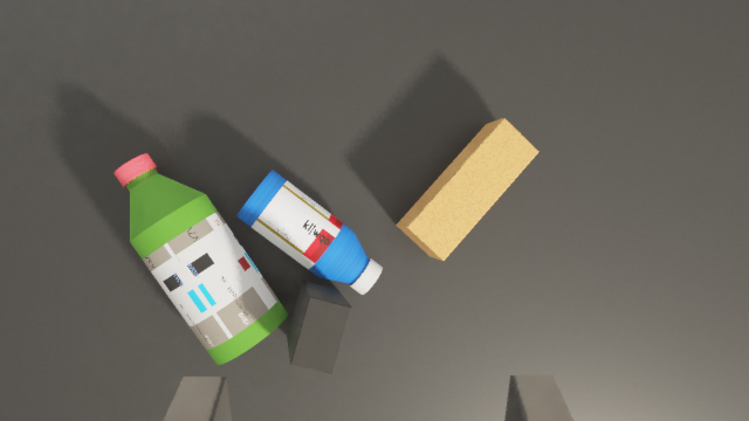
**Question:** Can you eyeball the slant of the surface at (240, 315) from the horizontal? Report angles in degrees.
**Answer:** 12 degrees

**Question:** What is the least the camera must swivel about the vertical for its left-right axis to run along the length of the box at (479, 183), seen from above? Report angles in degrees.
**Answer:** 48 degrees

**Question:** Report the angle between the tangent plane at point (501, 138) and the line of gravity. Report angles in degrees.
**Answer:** 90 degrees

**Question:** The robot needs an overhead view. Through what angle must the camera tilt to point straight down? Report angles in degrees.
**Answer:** 9 degrees

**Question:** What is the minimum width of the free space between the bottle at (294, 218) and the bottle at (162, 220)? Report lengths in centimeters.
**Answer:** 1 cm

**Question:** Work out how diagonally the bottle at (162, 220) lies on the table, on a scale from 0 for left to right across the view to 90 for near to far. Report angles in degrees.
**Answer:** 56 degrees

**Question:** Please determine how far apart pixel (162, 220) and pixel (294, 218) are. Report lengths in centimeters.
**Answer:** 10 cm

